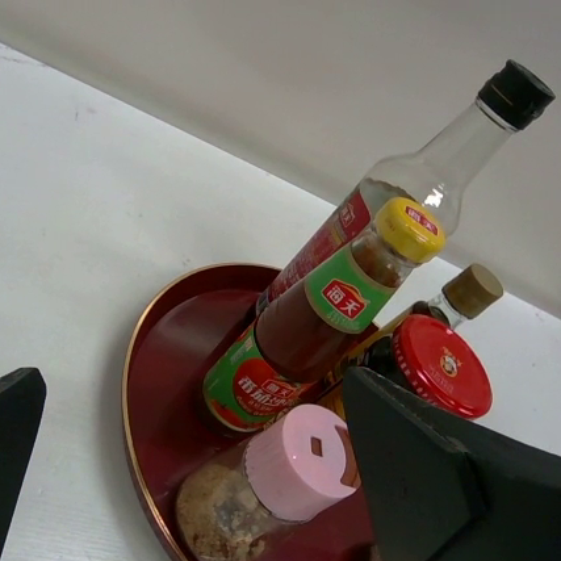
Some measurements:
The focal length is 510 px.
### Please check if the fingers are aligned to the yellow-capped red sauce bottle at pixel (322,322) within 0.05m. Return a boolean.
False

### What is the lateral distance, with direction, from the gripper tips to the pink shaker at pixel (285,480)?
Right: 0.040m.

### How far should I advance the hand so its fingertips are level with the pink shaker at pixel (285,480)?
0.010m.

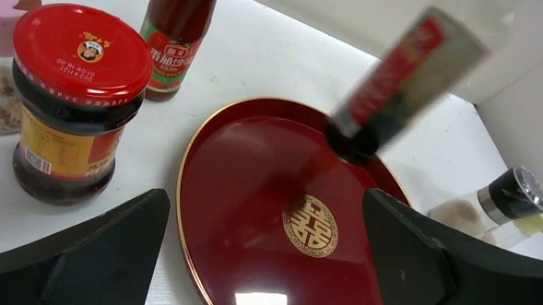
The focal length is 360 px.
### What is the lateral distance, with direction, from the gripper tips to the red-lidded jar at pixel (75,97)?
Left: 0.092m.

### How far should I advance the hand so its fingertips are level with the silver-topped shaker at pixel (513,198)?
0.143m.

